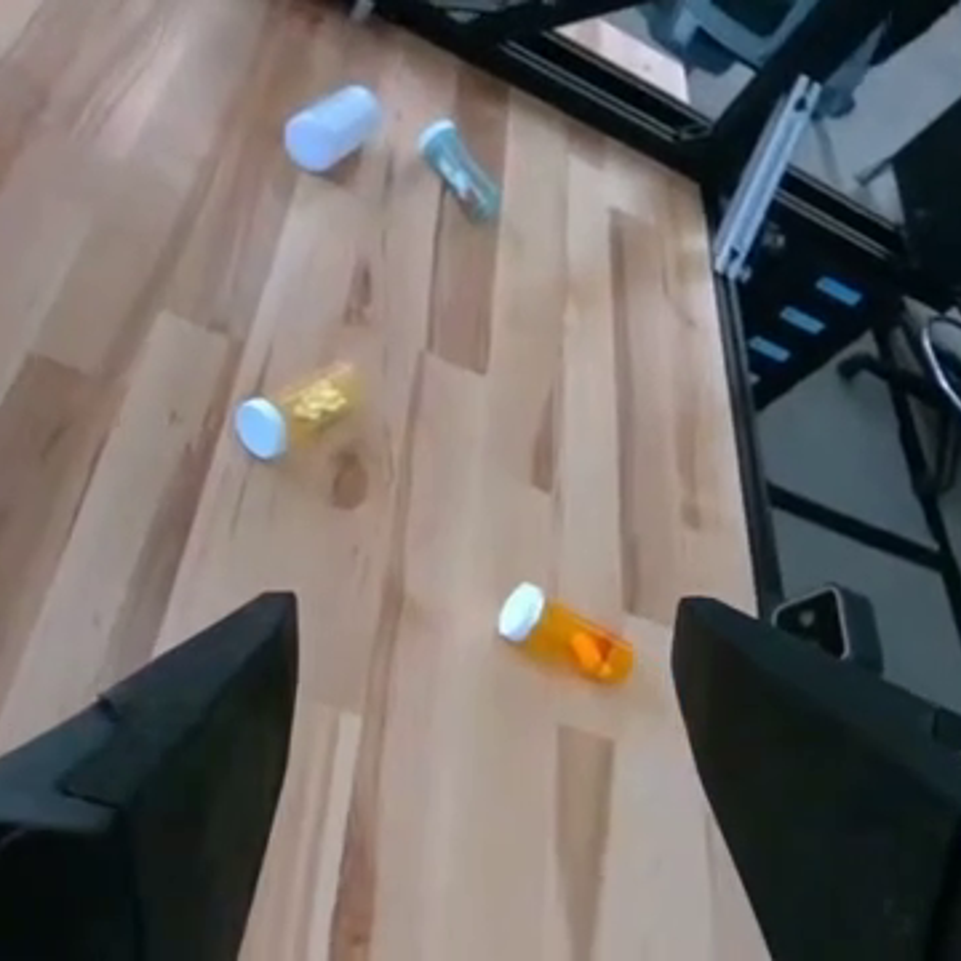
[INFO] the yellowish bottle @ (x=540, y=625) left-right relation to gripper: Right.
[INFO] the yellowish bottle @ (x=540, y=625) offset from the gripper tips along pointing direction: 0.264 meters.
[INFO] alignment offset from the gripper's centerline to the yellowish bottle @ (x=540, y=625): Right: 0.043 meters; down: 0.144 meters.
